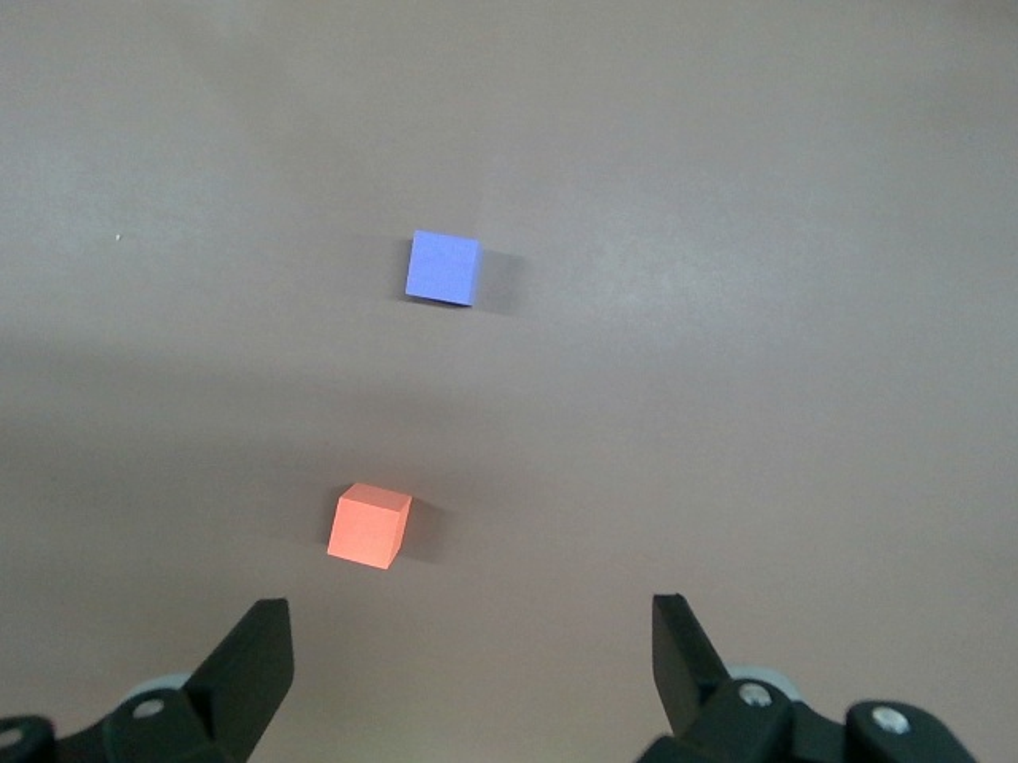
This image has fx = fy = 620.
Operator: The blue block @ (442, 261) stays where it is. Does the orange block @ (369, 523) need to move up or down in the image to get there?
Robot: up
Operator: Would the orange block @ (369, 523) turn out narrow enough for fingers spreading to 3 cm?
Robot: no
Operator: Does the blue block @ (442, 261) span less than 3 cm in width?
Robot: no
